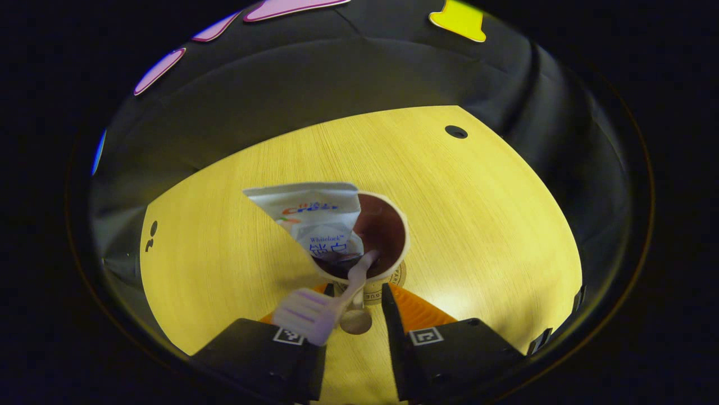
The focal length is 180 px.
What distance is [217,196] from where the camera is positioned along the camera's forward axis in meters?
0.28

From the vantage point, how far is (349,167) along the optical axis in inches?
11.08

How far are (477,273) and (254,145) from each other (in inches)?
19.54

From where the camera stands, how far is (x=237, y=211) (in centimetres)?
25.7

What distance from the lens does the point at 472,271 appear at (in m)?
0.18

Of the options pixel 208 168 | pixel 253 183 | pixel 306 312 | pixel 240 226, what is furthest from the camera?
pixel 208 168

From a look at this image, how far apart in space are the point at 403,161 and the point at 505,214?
19.8 cm

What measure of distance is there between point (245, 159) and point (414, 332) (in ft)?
1.37

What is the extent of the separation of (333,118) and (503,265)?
1.423 feet

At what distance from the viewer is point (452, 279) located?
0.18m

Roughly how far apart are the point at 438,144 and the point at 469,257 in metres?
0.23

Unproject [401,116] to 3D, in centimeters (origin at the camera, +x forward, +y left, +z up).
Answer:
(35.1, -9.7, 23.5)

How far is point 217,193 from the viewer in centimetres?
28.4

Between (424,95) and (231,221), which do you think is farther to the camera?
(424,95)

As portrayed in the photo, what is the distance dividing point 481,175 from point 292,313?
0.33 meters

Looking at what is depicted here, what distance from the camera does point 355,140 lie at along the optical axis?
31.5 cm

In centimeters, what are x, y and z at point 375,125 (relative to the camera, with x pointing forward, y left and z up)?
(33.6, -3.5, 19.4)

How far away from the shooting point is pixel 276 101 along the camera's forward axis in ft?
0.81

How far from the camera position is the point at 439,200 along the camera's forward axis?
239 millimetres

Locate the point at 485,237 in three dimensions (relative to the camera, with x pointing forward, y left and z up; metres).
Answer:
(0.205, -0.177, -0.047)

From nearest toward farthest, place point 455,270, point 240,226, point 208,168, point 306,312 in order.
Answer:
point 306,312, point 455,270, point 240,226, point 208,168

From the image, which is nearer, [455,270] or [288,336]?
[288,336]

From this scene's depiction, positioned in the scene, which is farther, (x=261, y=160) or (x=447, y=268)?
(x=261, y=160)
